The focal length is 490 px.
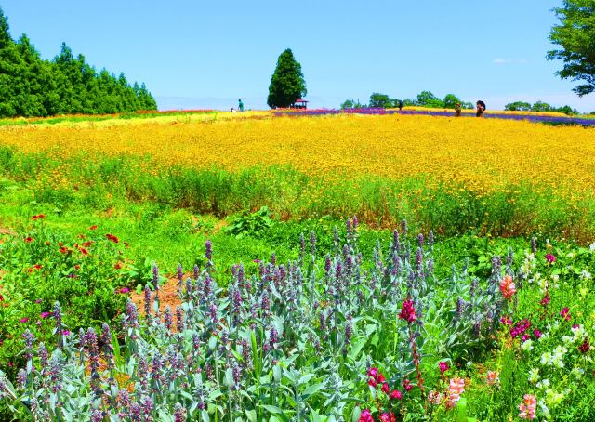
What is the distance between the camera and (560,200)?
749 cm

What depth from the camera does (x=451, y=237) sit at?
7.07 m

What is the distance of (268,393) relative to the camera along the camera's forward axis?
2.62 m

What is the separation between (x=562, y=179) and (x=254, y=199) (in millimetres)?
5534

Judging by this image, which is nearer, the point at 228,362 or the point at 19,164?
the point at 228,362

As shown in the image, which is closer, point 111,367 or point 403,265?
point 111,367

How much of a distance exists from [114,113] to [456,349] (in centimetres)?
4216

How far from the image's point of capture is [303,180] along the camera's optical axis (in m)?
9.56

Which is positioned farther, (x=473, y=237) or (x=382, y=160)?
(x=382, y=160)

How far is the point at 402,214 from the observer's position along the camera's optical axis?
7.38 meters

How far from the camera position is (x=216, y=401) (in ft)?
8.39

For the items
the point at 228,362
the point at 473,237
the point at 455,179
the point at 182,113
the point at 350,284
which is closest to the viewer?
the point at 228,362

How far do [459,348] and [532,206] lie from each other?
176 inches

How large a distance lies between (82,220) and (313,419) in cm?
773

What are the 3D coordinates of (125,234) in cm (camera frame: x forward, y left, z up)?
(775, 272, -37)

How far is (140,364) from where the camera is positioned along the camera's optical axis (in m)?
2.46

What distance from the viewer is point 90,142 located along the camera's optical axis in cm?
1417

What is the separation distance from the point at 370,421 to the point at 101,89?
151 ft

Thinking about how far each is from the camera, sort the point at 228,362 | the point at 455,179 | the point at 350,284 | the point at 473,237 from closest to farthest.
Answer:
1. the point at 228,362
2. the point at 350,284
3. the point at 473,237
4. the point at 455,179

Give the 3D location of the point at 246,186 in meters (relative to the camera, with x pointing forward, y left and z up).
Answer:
(9.20, 0.95, 0.46)

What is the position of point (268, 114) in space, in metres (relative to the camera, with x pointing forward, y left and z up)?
(31.91, 1.90, 6.25)

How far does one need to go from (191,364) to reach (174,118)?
101 ft

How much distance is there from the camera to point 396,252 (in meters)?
3.50
